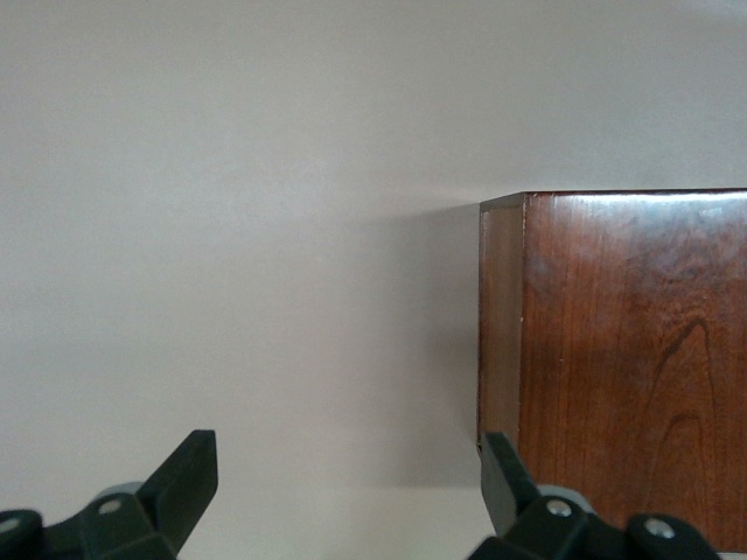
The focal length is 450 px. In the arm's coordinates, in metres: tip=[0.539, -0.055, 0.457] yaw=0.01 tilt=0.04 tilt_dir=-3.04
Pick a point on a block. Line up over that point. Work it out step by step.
Block: at (613, 292)
Where the gripper would land: (385, 299)
Offset right in the picture ≈ 0.210 m
Offset up in the picture ≈ 0.028 m
Picture right, in the arm's axes = (cos(yaw), sin(yaw)) = (cos(0.01), sin(0.01)) = (1.000, 0.010)
Picture up, in the arm's axes = (-sin(yaw), cos(yaw)) = (-0.010, 1.000)
Move = offset right × picture right + offset up × picture up = 0.210 × (1.000, 0.010) + 0.028 × (-0.010, 1.000) = (0.210, 0.030) m
Goal = tip + move = (0.539, -0.055) + (0.210, 0.030) = (0.749, -0.025) m
Length of the move = √(0.210² + 0.030²) = 0.212 m
Lined up already (within 0.02 m)? 0.212 ≥ 0.02, so no
